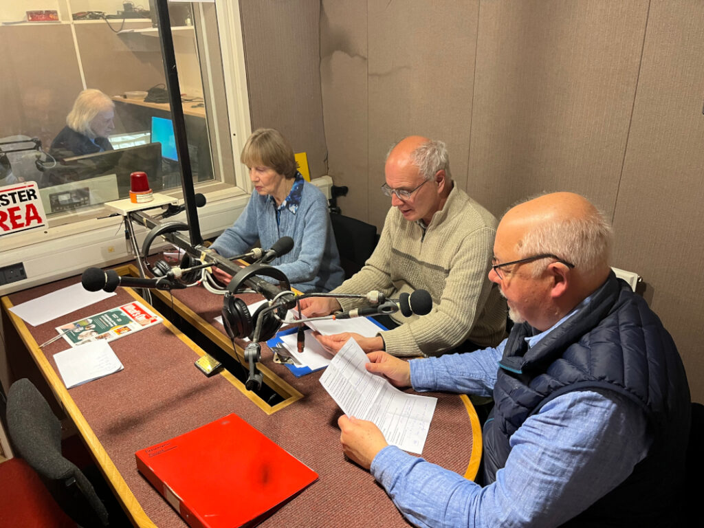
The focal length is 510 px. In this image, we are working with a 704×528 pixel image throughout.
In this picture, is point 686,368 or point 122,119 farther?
point 122,119

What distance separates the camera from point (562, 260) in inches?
42.2

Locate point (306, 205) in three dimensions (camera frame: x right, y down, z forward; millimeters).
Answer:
(-210, -270, 2361)

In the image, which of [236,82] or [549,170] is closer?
[549,170]

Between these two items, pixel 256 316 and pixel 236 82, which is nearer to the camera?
pixel 256 316

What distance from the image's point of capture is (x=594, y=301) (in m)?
1.07

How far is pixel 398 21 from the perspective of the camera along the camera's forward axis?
2627 millimetres

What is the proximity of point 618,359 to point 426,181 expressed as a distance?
103cm

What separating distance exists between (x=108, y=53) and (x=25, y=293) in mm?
1174

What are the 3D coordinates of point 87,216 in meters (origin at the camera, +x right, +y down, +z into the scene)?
(-1.31, -0.23, 2.54)

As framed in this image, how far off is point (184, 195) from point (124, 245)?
107 cm

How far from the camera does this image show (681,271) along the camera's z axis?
1.95m

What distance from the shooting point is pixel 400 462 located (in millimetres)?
1163

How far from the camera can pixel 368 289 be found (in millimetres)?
2156

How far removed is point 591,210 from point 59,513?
170 centimetres

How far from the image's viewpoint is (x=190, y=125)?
2.90 meters

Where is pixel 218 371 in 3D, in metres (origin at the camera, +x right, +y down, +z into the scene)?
(-0.42, 0.34, 1.61)

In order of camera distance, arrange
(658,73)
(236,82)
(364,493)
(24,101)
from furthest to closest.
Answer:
(236,82), (24,101), (658,73), (364,493)

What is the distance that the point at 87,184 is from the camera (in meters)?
2.51

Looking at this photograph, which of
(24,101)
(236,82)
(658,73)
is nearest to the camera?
(658,73)

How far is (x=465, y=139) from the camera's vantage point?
2.52 m

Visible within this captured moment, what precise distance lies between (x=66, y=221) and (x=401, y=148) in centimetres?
168

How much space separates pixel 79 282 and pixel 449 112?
192cm
